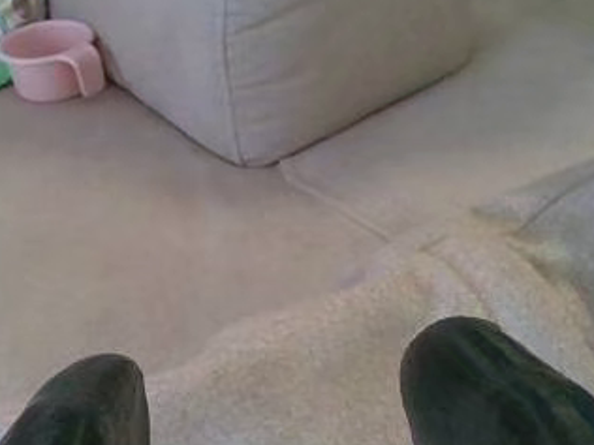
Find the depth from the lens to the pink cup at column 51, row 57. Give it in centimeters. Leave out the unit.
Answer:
56.4
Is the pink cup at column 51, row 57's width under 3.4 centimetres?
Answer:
No.
